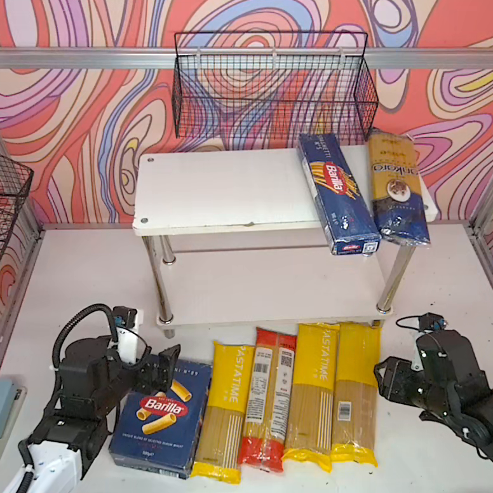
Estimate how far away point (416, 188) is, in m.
0.788
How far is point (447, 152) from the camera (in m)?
1.128
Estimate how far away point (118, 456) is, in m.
0.795
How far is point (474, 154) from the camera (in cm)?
112.8
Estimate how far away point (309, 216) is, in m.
0.762
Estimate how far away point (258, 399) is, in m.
0.895
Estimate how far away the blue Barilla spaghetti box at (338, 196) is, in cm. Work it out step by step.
Edge pixels: (314, 202), (362, 189)
Actual size ≈ 8.3 cm
Size in the image = √((362 − 314)² + (202 − 189)²) = 50 px
Focal length ≈ 470 px
Distance from the camera = focal length × actual size / size in the image = 470 × 8.3 / 50 = 78.0 cm
